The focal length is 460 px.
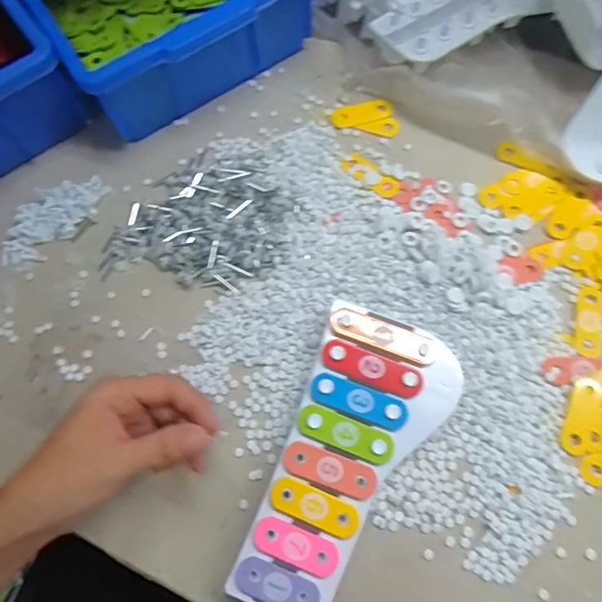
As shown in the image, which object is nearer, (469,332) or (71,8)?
(469,332)

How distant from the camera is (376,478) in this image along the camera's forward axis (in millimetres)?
333

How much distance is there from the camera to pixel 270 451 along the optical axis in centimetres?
37.4

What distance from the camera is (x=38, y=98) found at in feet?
1.37

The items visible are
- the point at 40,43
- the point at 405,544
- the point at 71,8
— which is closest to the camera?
the point at 405,544

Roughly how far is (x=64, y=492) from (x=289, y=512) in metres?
0.15

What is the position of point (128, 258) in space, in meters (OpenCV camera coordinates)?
(-0.163, -0.041, 0.435)

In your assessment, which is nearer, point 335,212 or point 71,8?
point 335,212

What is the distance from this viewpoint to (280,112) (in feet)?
1.58

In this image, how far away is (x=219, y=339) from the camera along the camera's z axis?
404mm

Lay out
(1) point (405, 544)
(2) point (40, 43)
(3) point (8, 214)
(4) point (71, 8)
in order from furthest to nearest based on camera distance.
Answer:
(4) point (71, 8) → (3) point (8, 214) → (2) point (40, 43) → (1) point (405, 544)

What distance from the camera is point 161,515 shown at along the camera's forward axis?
35.8 cm

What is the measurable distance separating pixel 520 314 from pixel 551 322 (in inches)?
1.09

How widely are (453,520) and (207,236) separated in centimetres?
31.3

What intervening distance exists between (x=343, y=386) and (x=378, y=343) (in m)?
0.04

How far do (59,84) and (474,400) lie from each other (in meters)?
0.46

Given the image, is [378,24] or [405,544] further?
[378,24]

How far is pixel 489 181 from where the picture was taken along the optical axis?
456mm

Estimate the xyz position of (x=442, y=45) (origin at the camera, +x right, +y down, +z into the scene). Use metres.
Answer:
(0.133, -0.241, 0.432)

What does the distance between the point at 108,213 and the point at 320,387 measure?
0.27 metres

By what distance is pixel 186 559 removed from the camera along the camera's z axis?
350mm

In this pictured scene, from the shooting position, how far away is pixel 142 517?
0.36 metres

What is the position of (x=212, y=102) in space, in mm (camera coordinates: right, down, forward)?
(-93, -210, 485)
